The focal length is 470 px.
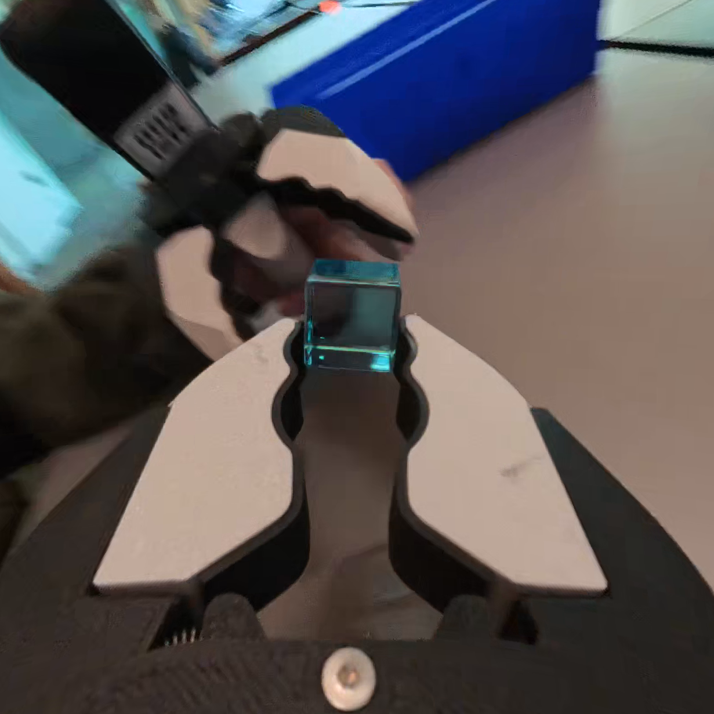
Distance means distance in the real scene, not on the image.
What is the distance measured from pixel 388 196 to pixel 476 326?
13.0 cm

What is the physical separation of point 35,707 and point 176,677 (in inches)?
0.64

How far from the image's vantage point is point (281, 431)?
3.52 inches

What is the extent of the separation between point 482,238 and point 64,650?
1.040 ft

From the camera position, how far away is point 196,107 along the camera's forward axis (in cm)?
22.5

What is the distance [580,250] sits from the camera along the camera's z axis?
0.28 metres

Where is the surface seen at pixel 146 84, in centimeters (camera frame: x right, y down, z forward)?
(-9.3, -12.0, 20.2)

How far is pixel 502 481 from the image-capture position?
3.09 inches

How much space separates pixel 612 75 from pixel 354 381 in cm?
39.0

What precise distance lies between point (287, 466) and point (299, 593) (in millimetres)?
137

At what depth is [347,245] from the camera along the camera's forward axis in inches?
9.20

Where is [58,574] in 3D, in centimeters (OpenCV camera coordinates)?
(-4.1, 2.9, 6.3)

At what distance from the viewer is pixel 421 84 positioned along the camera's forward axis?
0.38m

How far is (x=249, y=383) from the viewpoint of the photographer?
10.0 centimetres

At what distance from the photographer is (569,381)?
215 mm

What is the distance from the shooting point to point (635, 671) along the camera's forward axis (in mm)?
55

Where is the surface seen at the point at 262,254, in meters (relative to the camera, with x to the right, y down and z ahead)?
(-0.045, -0.049, 0.222)
